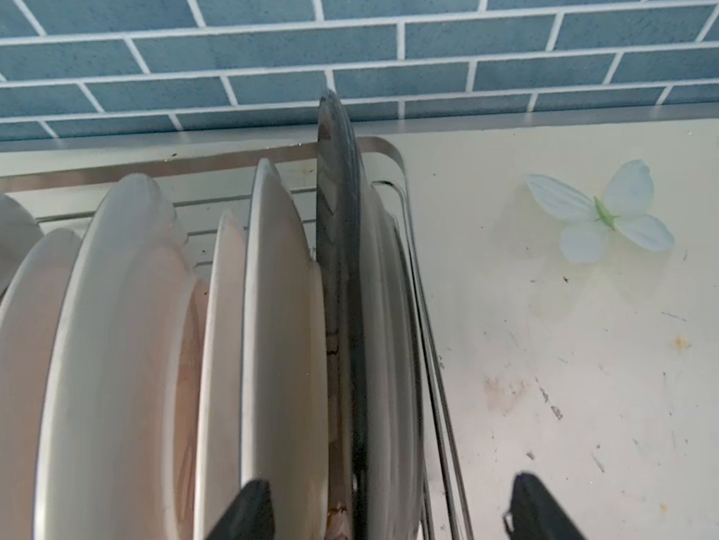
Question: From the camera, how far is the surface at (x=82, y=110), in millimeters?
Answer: About 450 mm.

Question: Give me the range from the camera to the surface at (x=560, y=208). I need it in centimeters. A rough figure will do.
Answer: About 38 cm.

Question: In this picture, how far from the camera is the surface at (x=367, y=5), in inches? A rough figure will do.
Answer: About 14 in.

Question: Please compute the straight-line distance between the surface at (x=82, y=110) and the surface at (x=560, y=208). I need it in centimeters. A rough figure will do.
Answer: About 44 cm.

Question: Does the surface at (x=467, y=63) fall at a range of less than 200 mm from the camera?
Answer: No.

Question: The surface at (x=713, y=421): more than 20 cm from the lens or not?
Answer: Yes.

